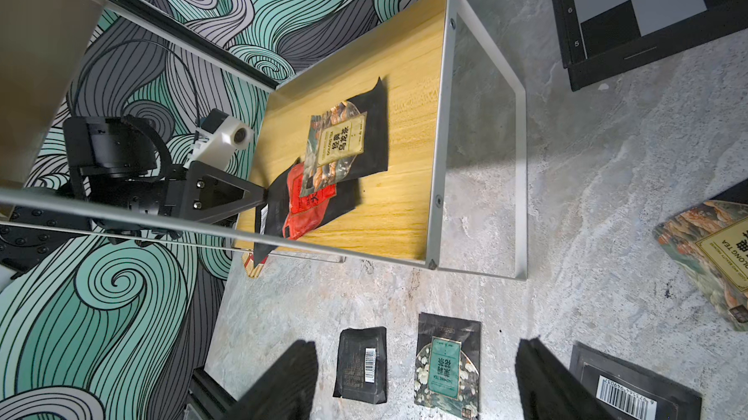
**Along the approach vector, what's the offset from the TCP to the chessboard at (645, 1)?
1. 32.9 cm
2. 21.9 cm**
2

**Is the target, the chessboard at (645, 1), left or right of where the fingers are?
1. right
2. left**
1

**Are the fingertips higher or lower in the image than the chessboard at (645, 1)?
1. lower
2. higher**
1

